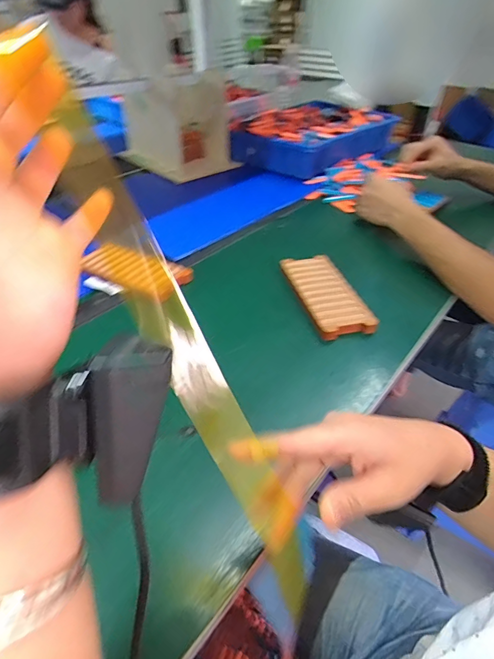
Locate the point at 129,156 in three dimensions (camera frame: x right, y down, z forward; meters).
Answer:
(-0.320, -0.473, 1.044)

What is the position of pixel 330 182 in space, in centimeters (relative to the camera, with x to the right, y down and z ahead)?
(19.2, -33.9, 88.4)

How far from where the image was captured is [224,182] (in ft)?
3.15

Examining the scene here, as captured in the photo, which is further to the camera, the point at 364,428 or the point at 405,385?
the point at 405,385

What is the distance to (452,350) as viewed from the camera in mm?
766

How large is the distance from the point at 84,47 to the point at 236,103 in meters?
0.99

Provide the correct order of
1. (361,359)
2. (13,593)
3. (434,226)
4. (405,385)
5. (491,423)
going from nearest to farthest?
(13,593), (361,359), (434,226), (491,423), (405,385)

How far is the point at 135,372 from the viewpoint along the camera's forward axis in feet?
0.48

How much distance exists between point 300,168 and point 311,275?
0.47 meters

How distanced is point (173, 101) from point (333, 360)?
2.806 feet

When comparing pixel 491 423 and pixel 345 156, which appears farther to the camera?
pixel 345 156

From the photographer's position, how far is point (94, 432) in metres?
0.15

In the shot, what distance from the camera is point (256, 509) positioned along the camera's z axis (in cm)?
24.7

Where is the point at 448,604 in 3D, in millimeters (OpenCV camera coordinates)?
(233, 319, 443)

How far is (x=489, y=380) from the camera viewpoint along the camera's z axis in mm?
727

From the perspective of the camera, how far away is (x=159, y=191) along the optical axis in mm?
1000

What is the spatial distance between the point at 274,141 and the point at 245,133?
3.62 inches

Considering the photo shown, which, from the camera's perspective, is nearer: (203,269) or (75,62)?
(203,269)

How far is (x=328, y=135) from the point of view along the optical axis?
958mm

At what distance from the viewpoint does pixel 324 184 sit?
0.87m

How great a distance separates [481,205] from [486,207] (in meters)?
0.01

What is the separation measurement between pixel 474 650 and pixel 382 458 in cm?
10.9

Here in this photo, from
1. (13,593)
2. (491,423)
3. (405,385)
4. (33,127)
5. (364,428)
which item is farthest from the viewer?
(405,385)
